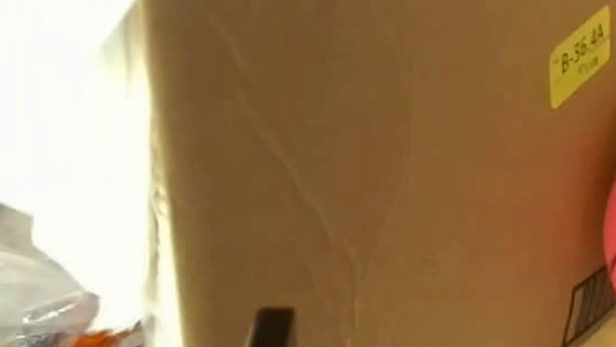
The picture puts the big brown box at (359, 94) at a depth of 25.8 cm.
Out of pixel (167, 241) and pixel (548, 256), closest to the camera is pixel (167, 241).
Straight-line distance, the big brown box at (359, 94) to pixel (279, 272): 6.1 cm.
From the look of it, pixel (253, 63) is 22.5 cm from the camera.
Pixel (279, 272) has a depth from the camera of 25.6 cm.
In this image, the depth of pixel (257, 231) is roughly 24.4 cm.
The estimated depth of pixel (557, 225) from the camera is 37.9 cm.
